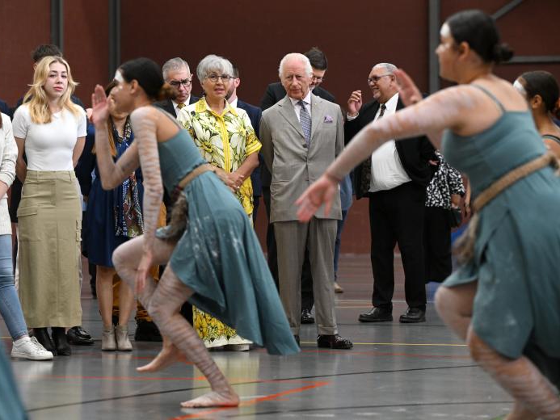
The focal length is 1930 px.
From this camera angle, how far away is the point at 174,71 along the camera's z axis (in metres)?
12.3

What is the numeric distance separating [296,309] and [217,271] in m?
3.31

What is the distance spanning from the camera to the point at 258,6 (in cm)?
2456

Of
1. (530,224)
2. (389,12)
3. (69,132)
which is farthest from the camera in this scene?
(389,12)

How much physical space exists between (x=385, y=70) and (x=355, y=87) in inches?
449

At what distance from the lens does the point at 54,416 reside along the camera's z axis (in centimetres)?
759

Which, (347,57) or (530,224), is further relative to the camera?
(347,57)

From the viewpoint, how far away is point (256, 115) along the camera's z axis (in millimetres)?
12259

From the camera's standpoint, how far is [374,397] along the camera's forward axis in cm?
830

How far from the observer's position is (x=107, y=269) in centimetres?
1127

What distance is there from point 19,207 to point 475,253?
5.32 metres

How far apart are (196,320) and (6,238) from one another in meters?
1.29

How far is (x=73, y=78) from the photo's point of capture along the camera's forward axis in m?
22.5

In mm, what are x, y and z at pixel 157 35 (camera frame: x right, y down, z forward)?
(-1569, -2250, 24882)

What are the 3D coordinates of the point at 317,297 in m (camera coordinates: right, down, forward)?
(0.21, 0.51, 11.15)

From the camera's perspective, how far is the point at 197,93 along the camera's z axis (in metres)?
24.3

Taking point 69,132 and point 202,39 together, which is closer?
point 69,132

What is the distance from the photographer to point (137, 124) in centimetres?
781

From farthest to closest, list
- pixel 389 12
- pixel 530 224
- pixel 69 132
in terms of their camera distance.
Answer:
1. pixel 389 12
2. pixel 69 132
3. pixel 530 224

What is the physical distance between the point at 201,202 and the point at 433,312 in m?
6.68

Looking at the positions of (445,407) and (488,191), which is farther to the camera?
(445,407)

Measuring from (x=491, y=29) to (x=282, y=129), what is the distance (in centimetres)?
542

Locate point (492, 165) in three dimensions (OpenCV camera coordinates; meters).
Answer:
(0.64, -0.13, 5.78)
